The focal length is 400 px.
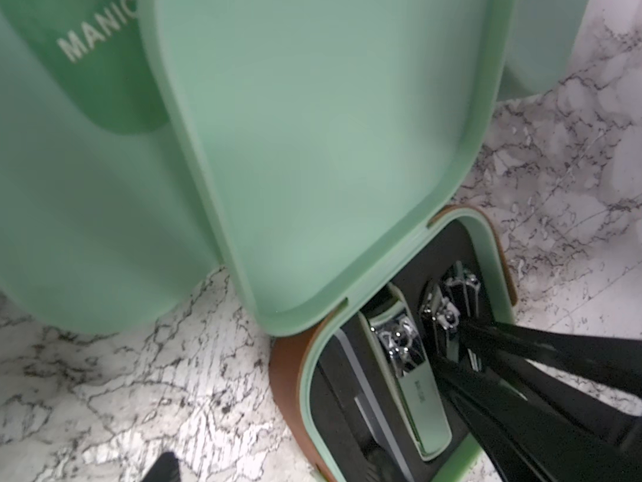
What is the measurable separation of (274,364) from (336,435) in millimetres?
33

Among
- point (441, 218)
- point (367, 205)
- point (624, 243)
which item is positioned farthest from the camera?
point (624, 243)

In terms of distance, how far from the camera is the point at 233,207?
81mm

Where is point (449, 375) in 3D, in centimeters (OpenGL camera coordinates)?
(4.9, -4.9, -16.4)

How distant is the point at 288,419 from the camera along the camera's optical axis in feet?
0.435

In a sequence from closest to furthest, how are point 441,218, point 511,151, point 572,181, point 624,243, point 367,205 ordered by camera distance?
point 367,205
point 441,218
point 511,151
point 572,181
point 624,243

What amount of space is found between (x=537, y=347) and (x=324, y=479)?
91 mm

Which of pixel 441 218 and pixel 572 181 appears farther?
pixel 572 181

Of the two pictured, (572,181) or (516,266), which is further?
(572,181)

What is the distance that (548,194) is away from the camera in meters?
0.227

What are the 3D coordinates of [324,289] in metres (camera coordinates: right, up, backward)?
(0.000, -0.013, -0.114)

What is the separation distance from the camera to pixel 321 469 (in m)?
0.138

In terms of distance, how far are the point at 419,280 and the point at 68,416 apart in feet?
0.409

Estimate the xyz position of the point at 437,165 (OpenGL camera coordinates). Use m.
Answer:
(0.036, 0.022, -0.133)

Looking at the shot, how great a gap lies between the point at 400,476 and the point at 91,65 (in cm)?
10.1

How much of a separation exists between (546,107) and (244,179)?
192 mm

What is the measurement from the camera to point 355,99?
0.095 m

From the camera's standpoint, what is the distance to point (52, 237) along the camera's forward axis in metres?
0.070

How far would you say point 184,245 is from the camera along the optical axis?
3.39 inches

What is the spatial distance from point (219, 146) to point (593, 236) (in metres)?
0.264

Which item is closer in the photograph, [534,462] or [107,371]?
[107,371]

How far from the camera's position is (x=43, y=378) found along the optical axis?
9.4 centimetres

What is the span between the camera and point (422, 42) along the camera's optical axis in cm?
10.3
